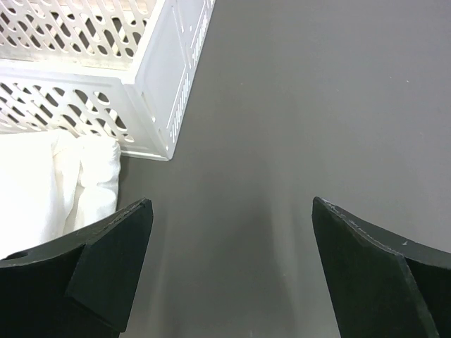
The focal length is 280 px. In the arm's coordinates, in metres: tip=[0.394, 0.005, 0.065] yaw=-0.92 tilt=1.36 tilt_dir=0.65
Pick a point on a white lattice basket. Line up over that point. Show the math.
White lattice basket: pixel (106, 92)
Spot straight below the gripper: (231, 229)
Gap right in the image ~ -0.065 m
Gap up in the image ~ 0.051 m
Image right, in the arm's axes = (cos(yaw), sin(yaw)) = (cos(-0.92), sin(-0.92)) = (0.606, -0.796)
Image up, in the arm's axes = (-sin(yaw), cos(yaw)) = (0.796, 0.606)
Move = gap right * image right + gap up * image up = -0.065 * (0.606, -0.796) + 0.051 * (0.796, 0.606) = (0.001, 0.083) m
New position = tip + move = (0.394, 0.005) + (0.001, 0.083) = (0.395, 0.088) m
Length of the move = sqrt(0.001**2 + 0.083**2) = 0.083 m
Lined up before the move (within 0.02 m)? 0.083 >= 0.02, so no
